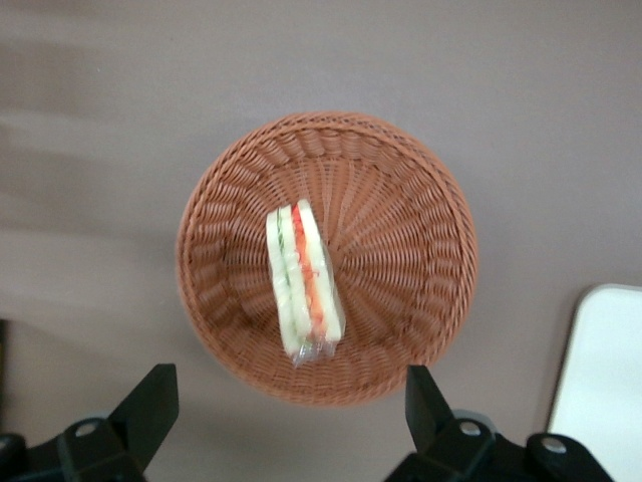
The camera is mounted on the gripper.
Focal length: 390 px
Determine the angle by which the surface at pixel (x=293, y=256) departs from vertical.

44°

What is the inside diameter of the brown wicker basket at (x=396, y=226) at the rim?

0.27 meters

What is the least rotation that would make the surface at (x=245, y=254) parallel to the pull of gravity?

86°

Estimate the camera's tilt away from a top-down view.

8°

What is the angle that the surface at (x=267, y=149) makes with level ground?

60°

